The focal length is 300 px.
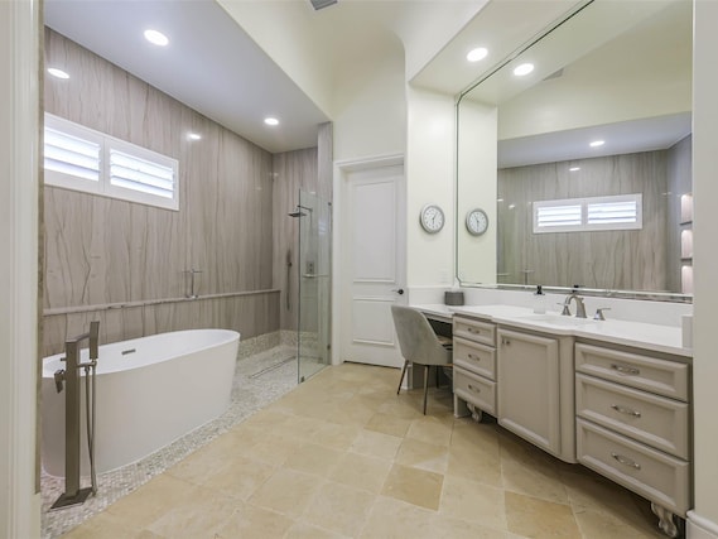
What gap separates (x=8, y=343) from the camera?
1.00 meters

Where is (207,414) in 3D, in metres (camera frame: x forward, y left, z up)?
(2.25, 1.14, -1.09)

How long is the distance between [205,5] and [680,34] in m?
2.76

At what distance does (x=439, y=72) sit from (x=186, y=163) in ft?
8.84

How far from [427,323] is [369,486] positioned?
46.4 inches

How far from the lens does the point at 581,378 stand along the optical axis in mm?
1534

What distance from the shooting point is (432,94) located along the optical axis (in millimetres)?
3027

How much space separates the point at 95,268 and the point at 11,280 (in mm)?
1691

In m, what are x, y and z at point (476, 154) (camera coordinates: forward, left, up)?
(2.95, -1.13, 1.11)

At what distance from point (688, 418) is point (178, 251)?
12.4 ft

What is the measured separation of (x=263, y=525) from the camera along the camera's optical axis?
1336mm

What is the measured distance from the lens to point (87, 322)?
2341 mm

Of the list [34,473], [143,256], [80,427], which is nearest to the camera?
[34,473]

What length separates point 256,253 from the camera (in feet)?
13.8

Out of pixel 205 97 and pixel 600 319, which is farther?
pixel 205 97

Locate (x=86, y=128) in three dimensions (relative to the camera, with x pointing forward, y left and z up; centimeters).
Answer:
(231, 212, 110)

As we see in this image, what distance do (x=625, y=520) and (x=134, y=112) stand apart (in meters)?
4.29

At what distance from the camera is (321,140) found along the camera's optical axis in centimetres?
365

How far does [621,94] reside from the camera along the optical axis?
1.97m

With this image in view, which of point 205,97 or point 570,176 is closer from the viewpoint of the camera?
point 570,176

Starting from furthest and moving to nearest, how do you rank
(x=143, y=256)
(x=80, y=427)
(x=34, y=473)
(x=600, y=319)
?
(x=143, y=256) → (x=600, y=319) → (x=80, y=427) → (x=34, y=473)

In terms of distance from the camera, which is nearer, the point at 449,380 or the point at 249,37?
the point at 249,37

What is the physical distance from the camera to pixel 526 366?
178 centimetres
